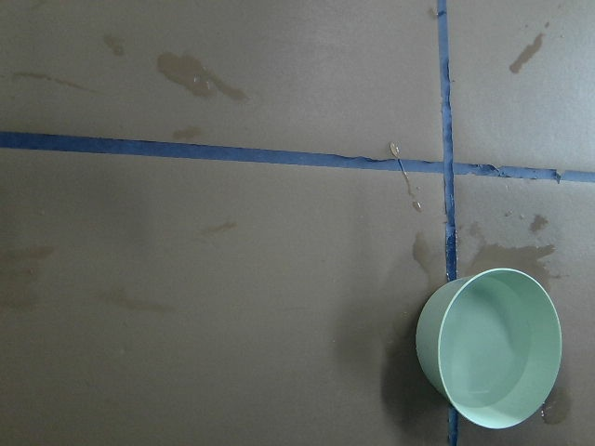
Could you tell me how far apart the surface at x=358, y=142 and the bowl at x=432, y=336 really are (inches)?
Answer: 6.2 in.
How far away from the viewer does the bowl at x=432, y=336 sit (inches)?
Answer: 12.5 in.
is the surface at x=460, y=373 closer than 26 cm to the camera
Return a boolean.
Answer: False
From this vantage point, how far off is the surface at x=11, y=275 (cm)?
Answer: 26.2 cm.
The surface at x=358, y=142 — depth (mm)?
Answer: 343 mm.
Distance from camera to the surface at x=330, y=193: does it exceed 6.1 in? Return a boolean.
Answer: True
